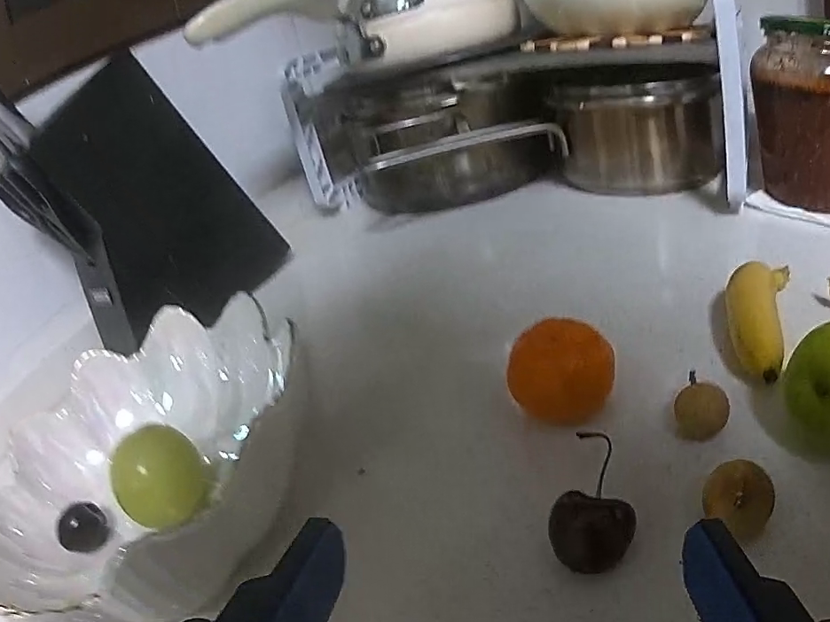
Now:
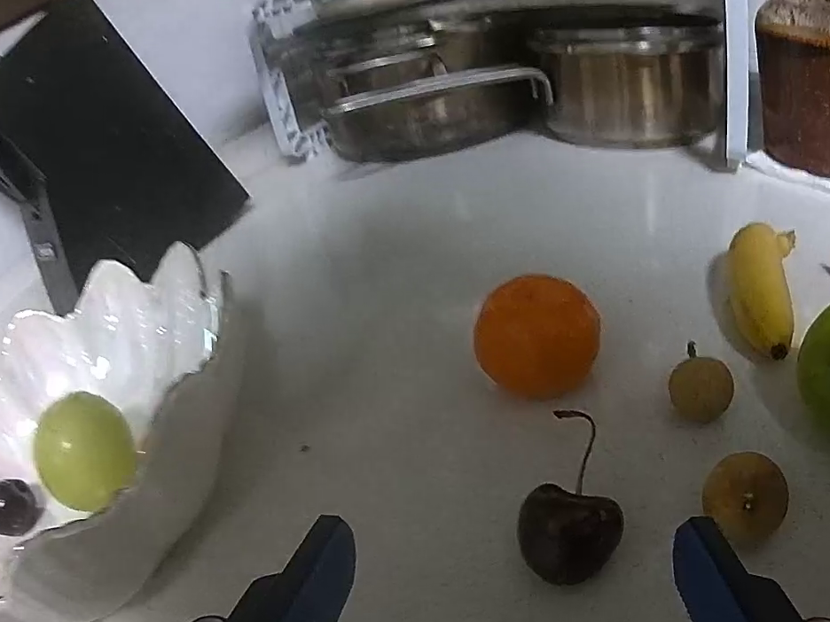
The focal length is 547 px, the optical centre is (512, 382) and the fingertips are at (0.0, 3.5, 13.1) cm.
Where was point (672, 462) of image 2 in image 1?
[678, 472]
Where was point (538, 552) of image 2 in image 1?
[565, 547]
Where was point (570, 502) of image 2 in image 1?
[591, 504]
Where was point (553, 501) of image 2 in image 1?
[576, 504]
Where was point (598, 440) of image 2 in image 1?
[614, 455]
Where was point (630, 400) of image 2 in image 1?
[643, 421]
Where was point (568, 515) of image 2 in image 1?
[589, 515]
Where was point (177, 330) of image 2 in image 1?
[241, 370]
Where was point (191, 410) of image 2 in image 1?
[270, 437]
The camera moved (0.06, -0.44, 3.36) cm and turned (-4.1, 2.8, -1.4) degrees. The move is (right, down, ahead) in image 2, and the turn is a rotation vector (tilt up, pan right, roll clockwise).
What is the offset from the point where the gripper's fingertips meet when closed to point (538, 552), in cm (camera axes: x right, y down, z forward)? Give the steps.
In image 1: (565, 547)
Lens distortion: small
With the camera's turn undone = (565, 547) rotated by (4.1, -2.8, 1.4) degrees = (534, 506)
Parallax in y = 506 − 552 = -46 px
Pixels from centre = 506 − 382 = 124 px
Depth = (focal length × move down − pixels from centre × move ahead) ÷ parallax = (547 × (-0.44) − 124 × 3.36) ÷ (-46) = (-240.68 − 416.64) ÷ (-46) = -657.32 ÷ (-46) = 14.3 cm
Right of the camera ≈ 0.7 cm
Down from the camera ≈ 4.6 cm
From the fingertips = (right, down, depth) − fingertips = (0.7, 4.6, 14.3) − (0.0, 3.5, 13.1) = (0.7, 1.1, 1.2) cm
Would closing now pinch that exact spot? maybe
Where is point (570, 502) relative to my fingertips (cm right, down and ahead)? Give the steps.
In image 1: (591, 504)
Lens distortion: small
With the camera's turn undone = (591, 504) rotated by (4.1, -2.8, 1.4) degrees = (561, 464)
Parallax in y = 464 − 502 = -38 px
Pixels from centre = 464 − 382 = 82 px
Depth = (focal length × move down − pixels from centre × move ahead) ÷ parallax = (547 × (-0.44) − 82 × 3.36) ÷ (-38) = (-240.68 − 275.52) ÷ (-38) = -516.2 ÷ (-38) = 13.6 cm
Right of the camera = (x − centre x) × depth ÷ focal length = (570 − 512) × 13.6 ÷ 547 = 1.4 cm
Down from the camera = (y − centre y) × depth ÷ focal length = (502 − 382) × 13.6 ÷ 547 = 3.0 cm
From the fingertips = (right, down, depth) − fingertips = (1.4, 3.0, 13.6) − (0.0, 3.5, 13.1) = (1.4, -0.5, 0.5) cm
Would closing now pinch that exact spot? maybe
